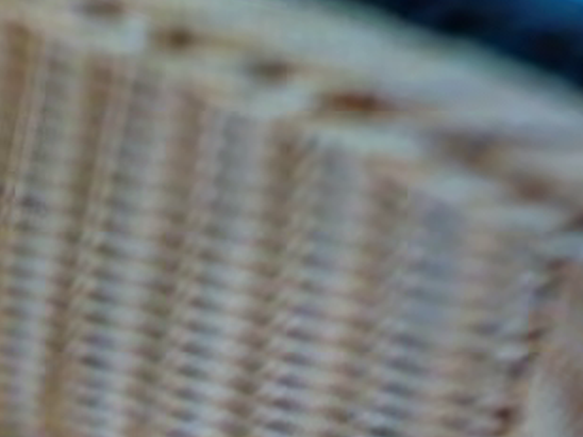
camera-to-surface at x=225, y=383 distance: 27.4 centimetres
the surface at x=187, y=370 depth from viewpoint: 27.6 centimetres
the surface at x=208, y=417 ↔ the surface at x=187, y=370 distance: 1.3 centimetres
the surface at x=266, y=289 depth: 26.3 centimetres
